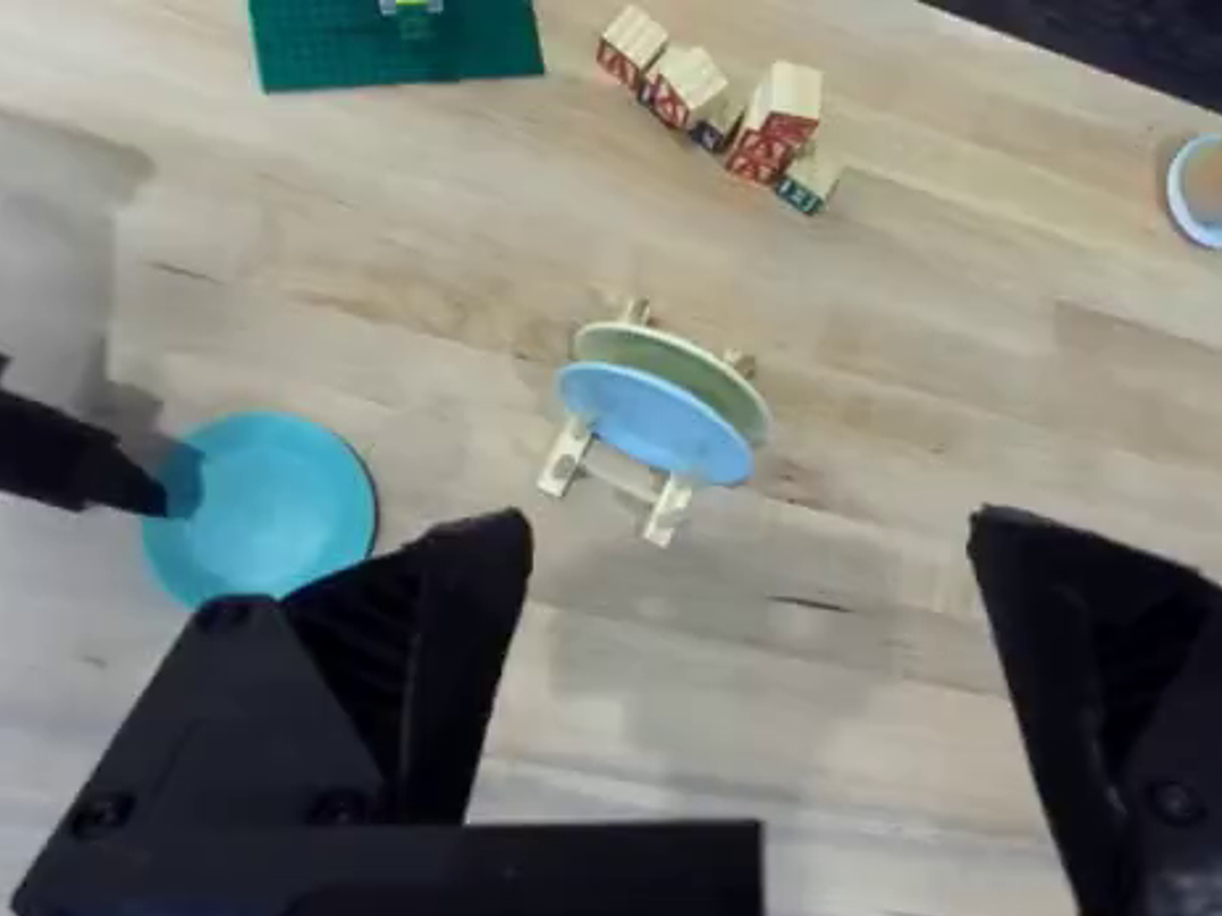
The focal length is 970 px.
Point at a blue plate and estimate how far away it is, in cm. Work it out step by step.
Pixel: (655, 421)
Opposite edges: (561, 375), (750, 469)
Apparent size = √((750 - 561)² + (469 - 375)²) = 211 px
True size ≈ 11.1 cm
Distance from the camera = focal length × true size / apparent size = 970 × 11.1 / 211 = 51.0 cm
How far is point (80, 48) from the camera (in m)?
0.534
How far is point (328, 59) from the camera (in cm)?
56.4
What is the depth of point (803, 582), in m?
0.594
